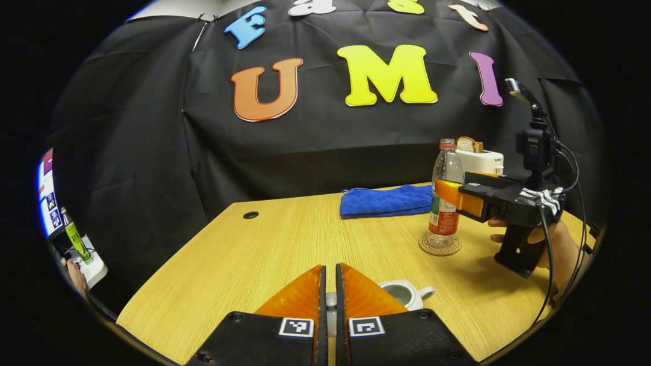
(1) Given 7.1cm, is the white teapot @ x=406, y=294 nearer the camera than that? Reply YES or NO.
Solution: NO
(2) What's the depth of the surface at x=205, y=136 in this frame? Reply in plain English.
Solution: 68.7cm or so.
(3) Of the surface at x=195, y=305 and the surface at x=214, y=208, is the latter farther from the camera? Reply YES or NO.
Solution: YES
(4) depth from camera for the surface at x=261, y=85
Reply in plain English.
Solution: Approximately 63.9cm.
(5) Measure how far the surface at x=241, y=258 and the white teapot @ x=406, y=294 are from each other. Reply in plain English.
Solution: I'd say 31.7cm.
